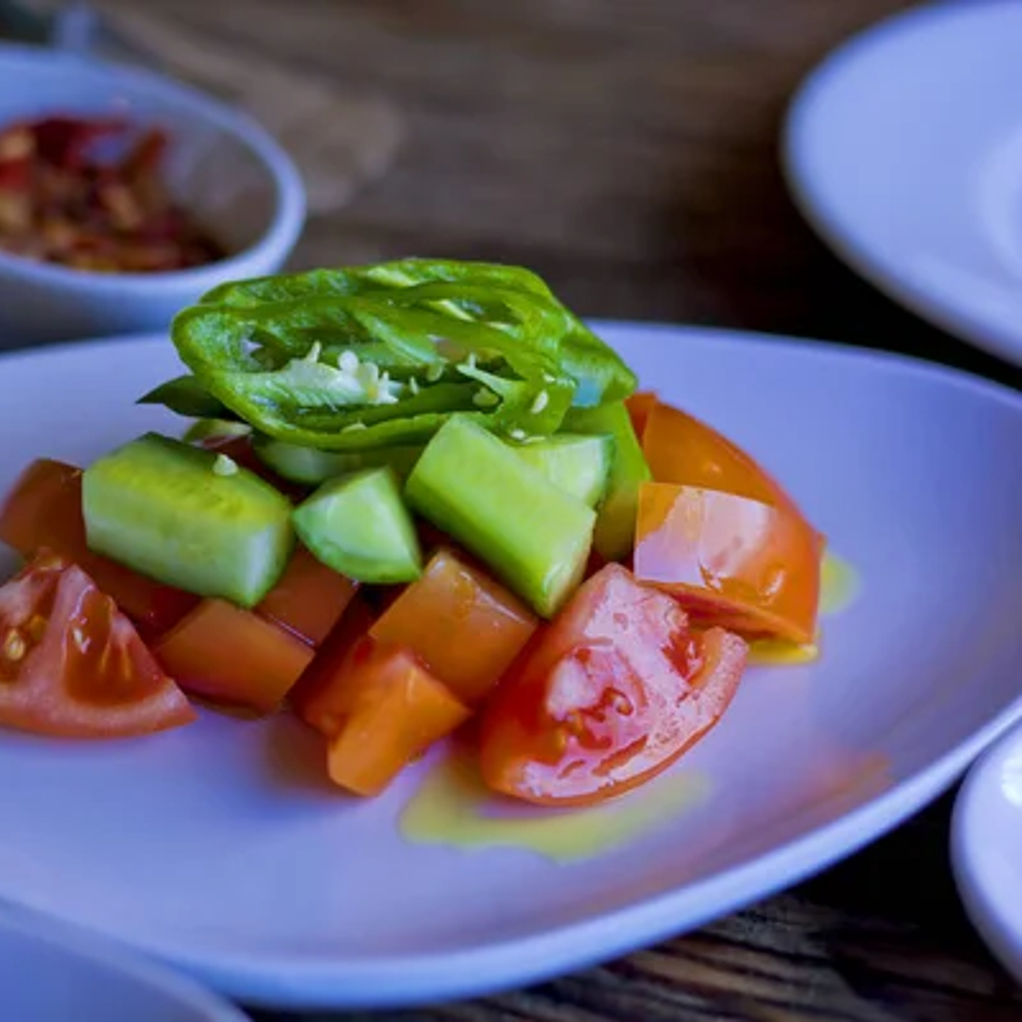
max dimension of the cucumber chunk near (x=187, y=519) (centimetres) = 3.2
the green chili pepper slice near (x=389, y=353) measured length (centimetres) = 6.6
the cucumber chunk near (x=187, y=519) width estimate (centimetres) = 2.0
